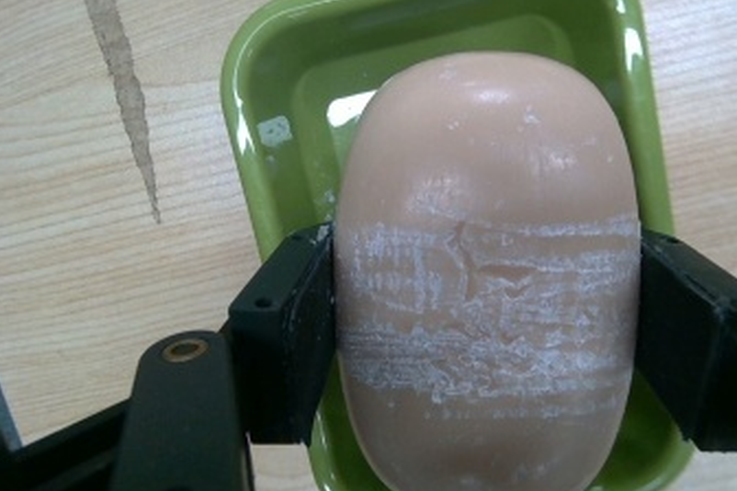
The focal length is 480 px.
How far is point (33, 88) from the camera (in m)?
0.145
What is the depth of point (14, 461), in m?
0.059
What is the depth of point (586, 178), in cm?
8.0
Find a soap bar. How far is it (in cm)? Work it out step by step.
Location: (485, 242)
Opposite edges: (336, 282), (637, 282)
Apparent span = 637 - 336 = 301 px
Physical span ~ 5.4 cm
Distance = focal length * physical span / apparent span = 480 * 5.4 / 301 = 8.6 cm
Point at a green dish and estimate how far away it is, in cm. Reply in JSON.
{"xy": [327, 40], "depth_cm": 11.1}
